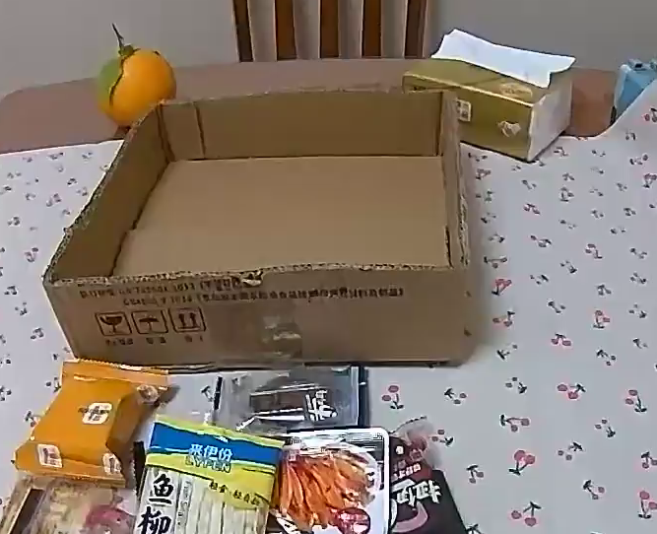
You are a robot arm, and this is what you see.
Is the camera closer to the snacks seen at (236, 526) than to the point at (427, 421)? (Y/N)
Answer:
Y
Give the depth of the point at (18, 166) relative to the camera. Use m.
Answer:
Approximately 0.703 m.
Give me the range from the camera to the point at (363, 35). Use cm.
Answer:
The point at (363, 35) sits about 138.1 cm away.
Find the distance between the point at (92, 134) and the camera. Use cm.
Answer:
Approximately 73.8 cm.
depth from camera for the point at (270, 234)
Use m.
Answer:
The depth is 0.550 m.
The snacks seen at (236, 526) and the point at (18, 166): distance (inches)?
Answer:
approx 20.2 in
